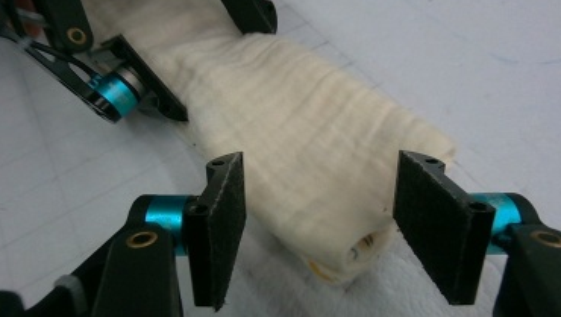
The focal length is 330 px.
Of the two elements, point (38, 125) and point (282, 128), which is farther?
point (38, 125)

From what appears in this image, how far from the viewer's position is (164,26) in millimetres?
166

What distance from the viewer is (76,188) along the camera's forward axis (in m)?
0.13

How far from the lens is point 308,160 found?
0.10 m

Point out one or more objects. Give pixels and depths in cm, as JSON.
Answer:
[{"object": "roll", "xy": [299, 158], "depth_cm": 10.6}]

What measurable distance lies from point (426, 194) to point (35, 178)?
0.15m

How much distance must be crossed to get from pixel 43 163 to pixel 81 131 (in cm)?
2.0

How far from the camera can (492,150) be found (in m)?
0.13

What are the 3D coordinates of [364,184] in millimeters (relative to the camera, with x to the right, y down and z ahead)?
(25, 8, 99)

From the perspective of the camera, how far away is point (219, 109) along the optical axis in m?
0.12

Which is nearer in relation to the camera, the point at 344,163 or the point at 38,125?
the point at 344,163

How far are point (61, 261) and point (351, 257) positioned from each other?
103mm

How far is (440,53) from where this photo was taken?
0.17m

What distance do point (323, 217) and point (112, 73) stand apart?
9.3 centimetres

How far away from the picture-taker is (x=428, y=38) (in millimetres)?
172

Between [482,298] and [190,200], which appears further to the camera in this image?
[482,298]

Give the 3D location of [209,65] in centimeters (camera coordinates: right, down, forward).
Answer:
(-3.0, -3.9, 14.1)

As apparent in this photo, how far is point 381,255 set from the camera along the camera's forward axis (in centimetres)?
11.4
